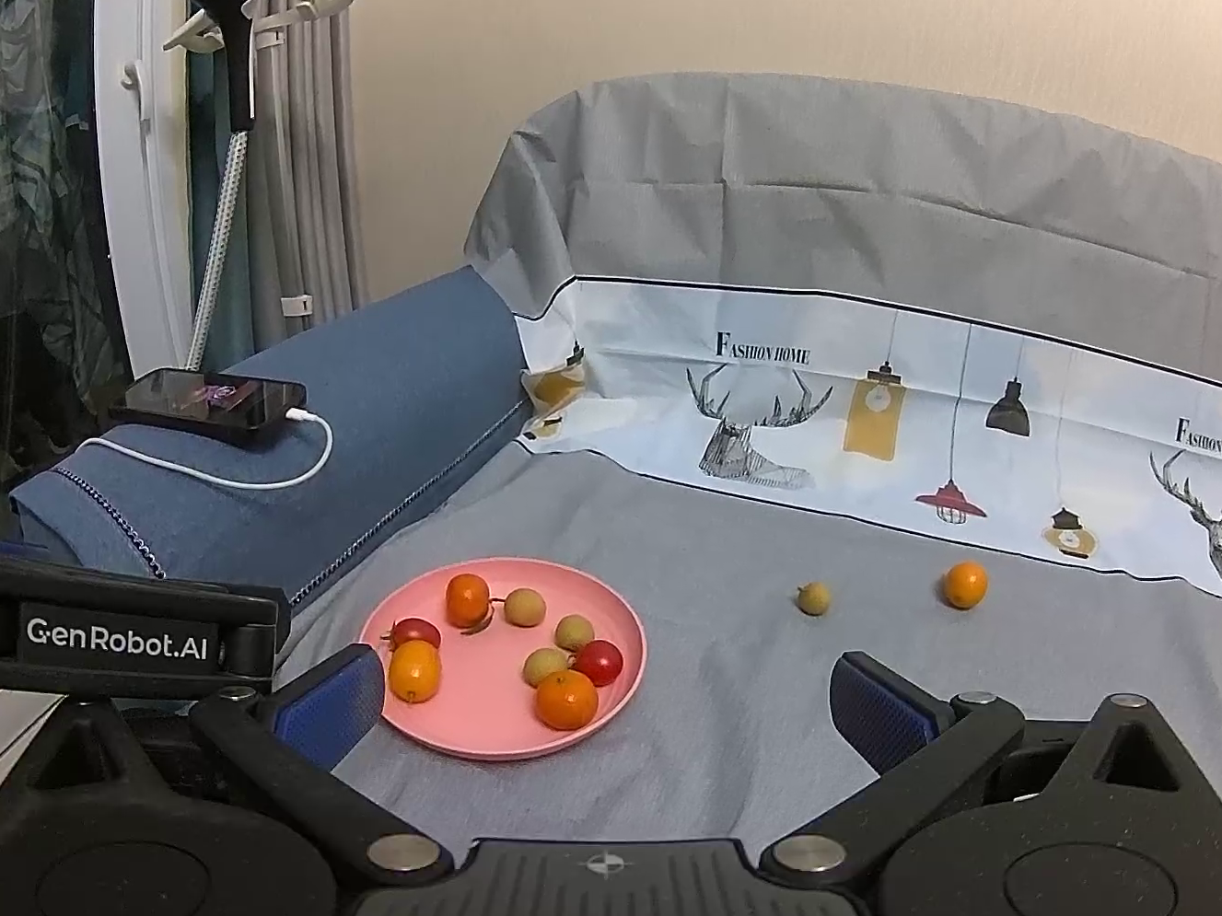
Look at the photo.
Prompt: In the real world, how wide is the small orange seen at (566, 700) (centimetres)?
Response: Roughly 3.9 cm.

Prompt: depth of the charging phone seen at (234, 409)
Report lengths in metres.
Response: Roughly 0.440 m.

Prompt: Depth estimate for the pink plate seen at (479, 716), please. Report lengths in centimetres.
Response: Roughly 42.1 cm.

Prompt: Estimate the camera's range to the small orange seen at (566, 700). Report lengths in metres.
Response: Roughly 0.408 m.

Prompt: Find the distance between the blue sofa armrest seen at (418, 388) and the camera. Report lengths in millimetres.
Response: Roughly 609 mm.

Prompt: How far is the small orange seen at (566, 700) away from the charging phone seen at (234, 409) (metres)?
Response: Roughly 0.307 m.

